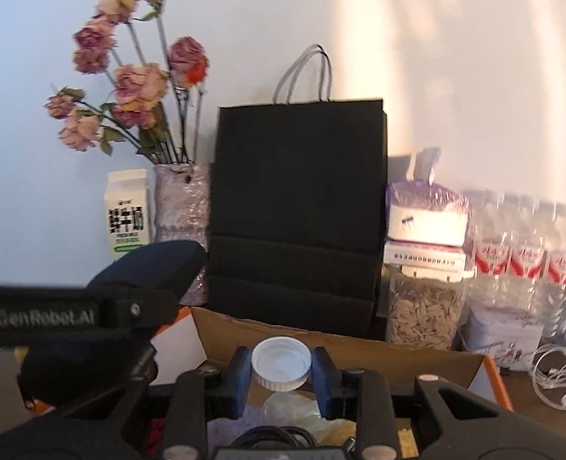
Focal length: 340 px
(1) Distance from camera: which is greater, point (128, 205) or point (355, 203)?
(a) point (355, 203) (b) point (128, 205)
Solution: b
(2) Distance from camera: which is greater, point (482, 155) or point (144, 182)?
(a) point (144, 182) (b) point (482, 155)
Solution: a
(3) Give me the depth of point (451, 312).
(a) 0.834m (b) 3.682m (c) 0.397m (d) 1.752m
Solution: c
(4) Point (374, 404) is how far from the camera?
(a) 0.154m (b) 0.072m
Solution: b
(5) Tell me the distance from the viewpoint to point (60, 64).
(a) 0.425m (b) 2.640m (c) 0.781m (d) 1.436m
Solution: c
